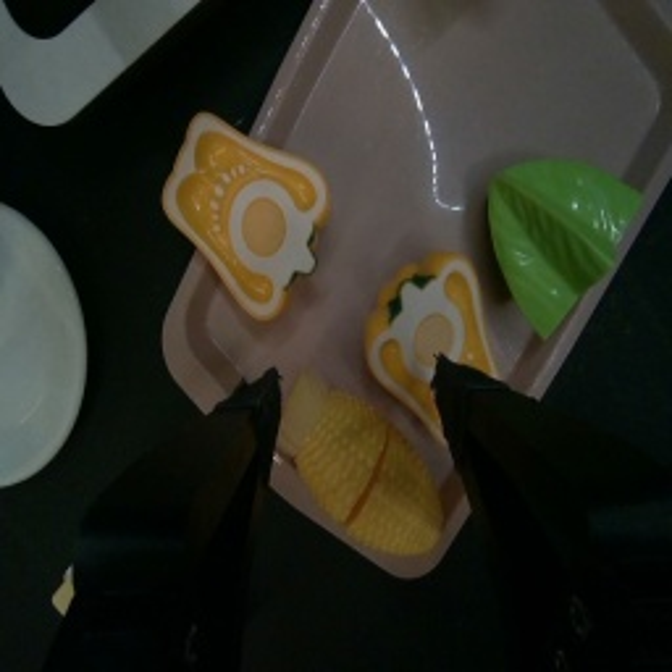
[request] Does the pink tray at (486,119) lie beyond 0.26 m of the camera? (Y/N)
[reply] N
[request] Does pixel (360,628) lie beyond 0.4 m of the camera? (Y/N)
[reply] N
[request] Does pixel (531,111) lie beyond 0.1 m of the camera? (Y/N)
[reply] Y
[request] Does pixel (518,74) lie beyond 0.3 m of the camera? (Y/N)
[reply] N
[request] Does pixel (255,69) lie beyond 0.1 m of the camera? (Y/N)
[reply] Y
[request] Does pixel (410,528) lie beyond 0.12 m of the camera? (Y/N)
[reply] Y
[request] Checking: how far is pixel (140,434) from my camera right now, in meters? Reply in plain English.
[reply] Maybe 0.192 m.
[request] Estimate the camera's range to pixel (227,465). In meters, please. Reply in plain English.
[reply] Close to 0.091 m.
